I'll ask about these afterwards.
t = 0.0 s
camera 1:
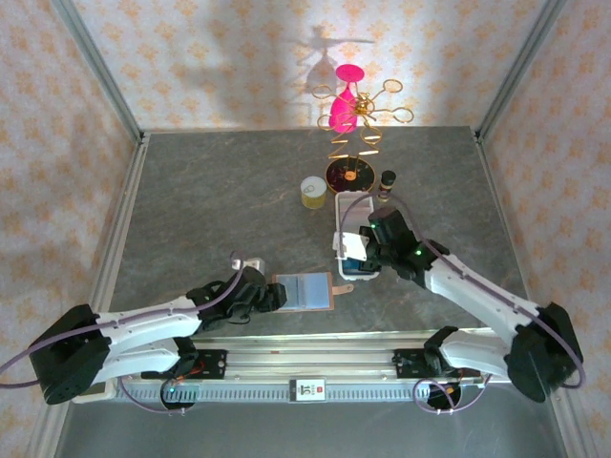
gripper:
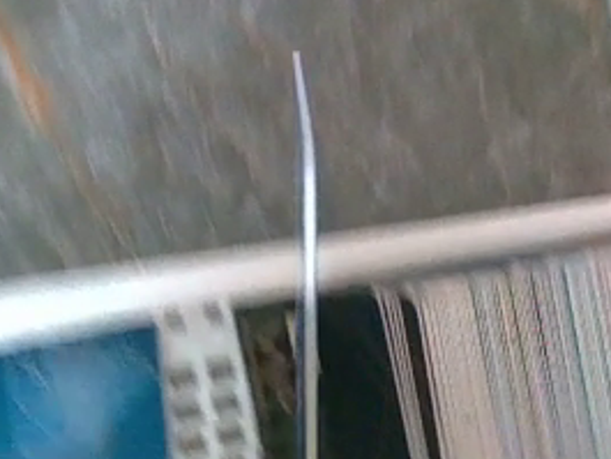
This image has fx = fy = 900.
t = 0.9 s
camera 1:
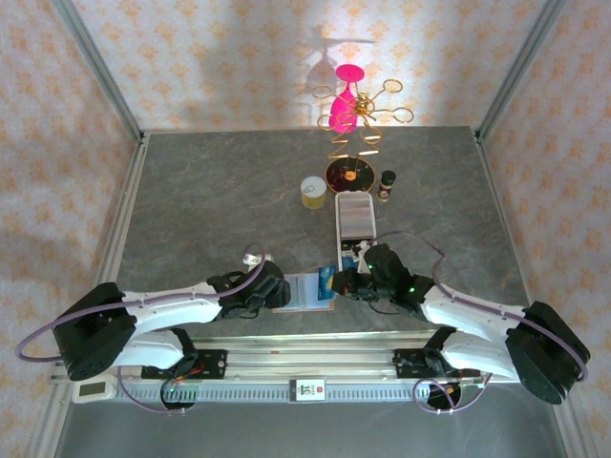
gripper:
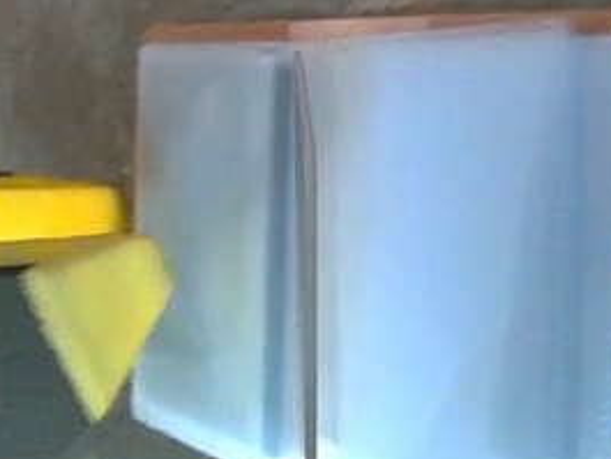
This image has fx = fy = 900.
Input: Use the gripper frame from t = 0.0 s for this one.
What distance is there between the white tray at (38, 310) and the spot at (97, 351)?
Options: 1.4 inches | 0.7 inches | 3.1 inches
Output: 1.4 inches
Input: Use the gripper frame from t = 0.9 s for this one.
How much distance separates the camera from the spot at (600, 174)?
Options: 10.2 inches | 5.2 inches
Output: 5.2 inches
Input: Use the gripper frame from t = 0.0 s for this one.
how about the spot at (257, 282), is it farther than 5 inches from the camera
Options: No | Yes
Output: Yes
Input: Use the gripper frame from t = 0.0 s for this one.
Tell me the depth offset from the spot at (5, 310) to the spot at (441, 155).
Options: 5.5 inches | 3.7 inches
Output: 3.7 inches
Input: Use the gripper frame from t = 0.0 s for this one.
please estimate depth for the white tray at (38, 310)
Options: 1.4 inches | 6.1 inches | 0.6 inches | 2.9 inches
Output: 6.1 inches
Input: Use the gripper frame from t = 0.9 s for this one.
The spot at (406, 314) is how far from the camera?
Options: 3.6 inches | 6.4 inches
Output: 6.4 inches
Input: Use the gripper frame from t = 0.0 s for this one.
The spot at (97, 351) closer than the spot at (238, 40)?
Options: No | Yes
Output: Yes
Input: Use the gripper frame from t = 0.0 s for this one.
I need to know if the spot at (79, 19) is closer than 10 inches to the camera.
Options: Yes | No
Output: Yes
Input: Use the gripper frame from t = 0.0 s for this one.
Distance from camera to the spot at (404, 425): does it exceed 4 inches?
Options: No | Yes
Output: Yes
